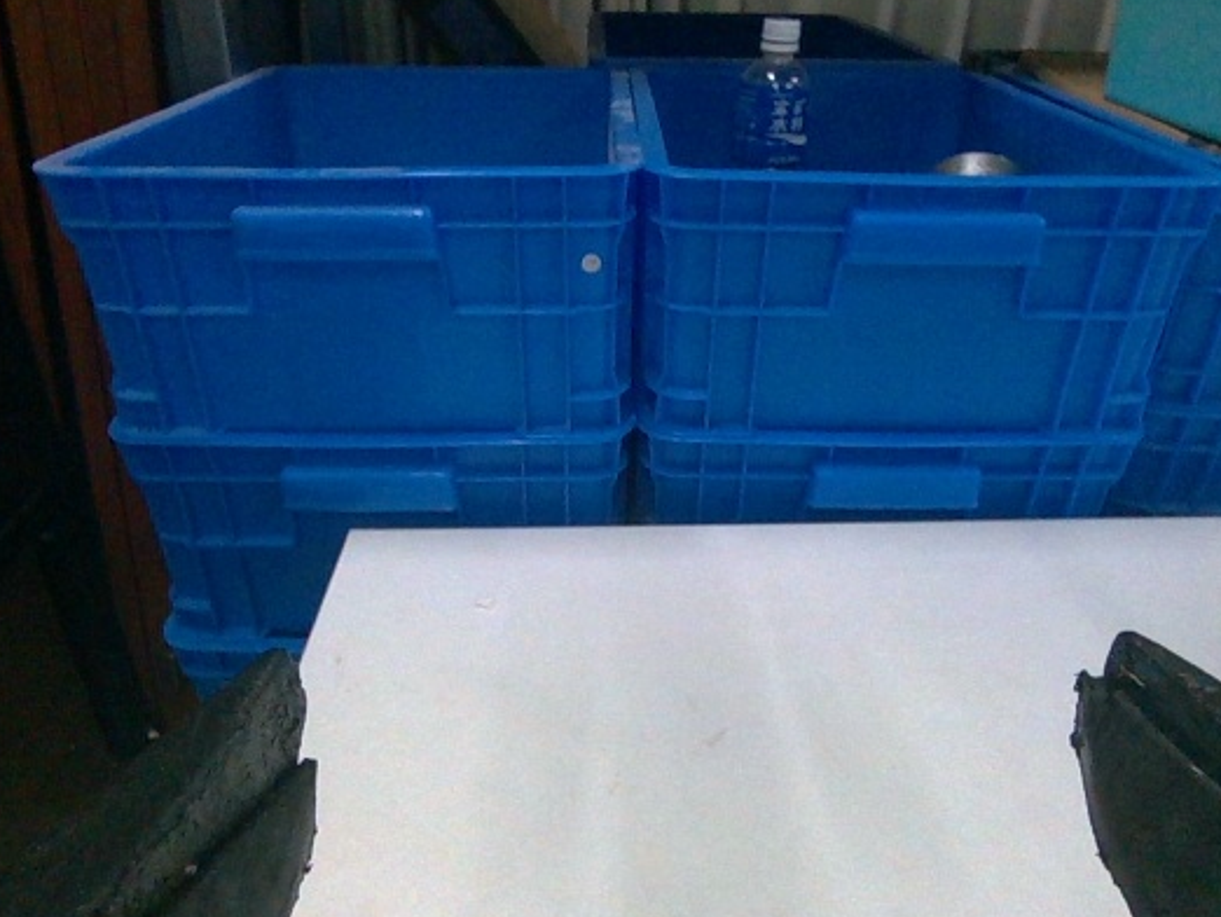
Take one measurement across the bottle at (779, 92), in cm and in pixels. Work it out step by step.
Actual span ≈ 5.2 cm
Edge pixels: (742, 92), (805, 92)
Span in the image = 805 − 742 = 63 px
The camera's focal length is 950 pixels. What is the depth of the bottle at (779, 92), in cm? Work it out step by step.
Distance = focal length × actual span / span in the image = 950 × 5.2 / 63 = 78.4 cm
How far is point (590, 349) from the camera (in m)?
0.542
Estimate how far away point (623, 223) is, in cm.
50.4
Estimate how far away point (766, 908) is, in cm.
35.7
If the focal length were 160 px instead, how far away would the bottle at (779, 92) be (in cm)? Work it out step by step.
Distance = focal length × actual span / span in the image = 160 × 5.2 / 63 = 13.2 cm
